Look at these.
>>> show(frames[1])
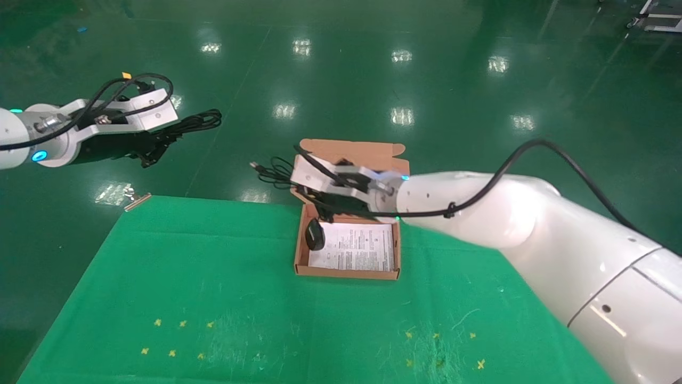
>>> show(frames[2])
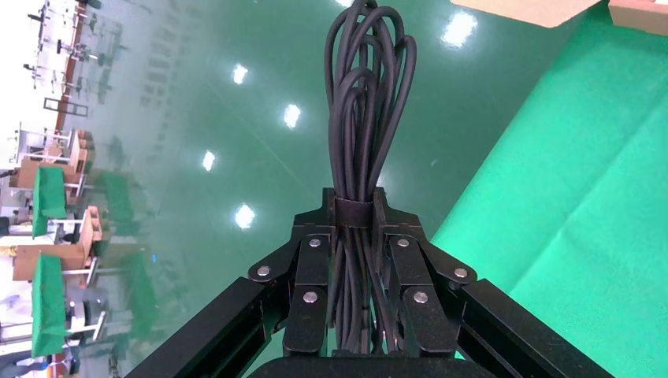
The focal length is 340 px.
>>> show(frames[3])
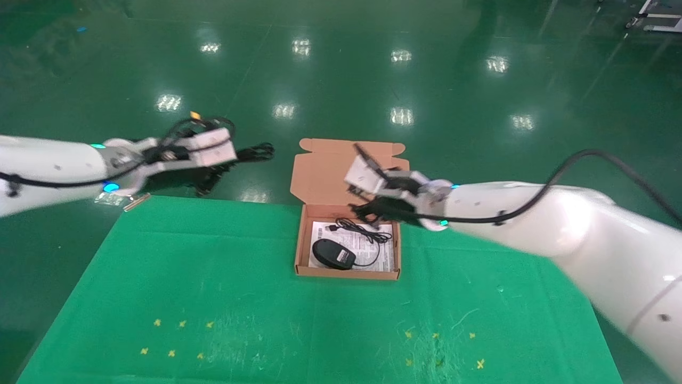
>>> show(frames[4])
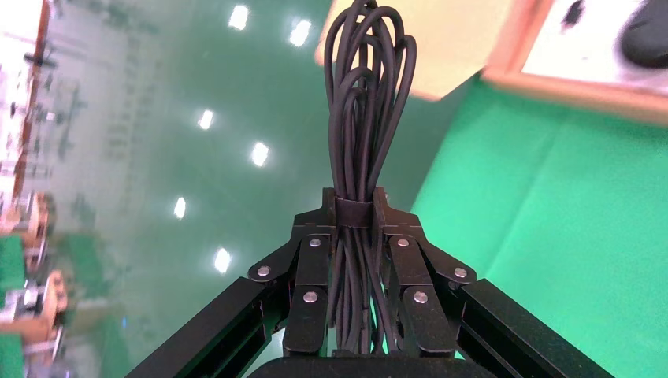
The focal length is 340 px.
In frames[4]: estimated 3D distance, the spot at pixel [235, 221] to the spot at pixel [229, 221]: 2.1 centimeters
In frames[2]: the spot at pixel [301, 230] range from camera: 13.3 centimeters
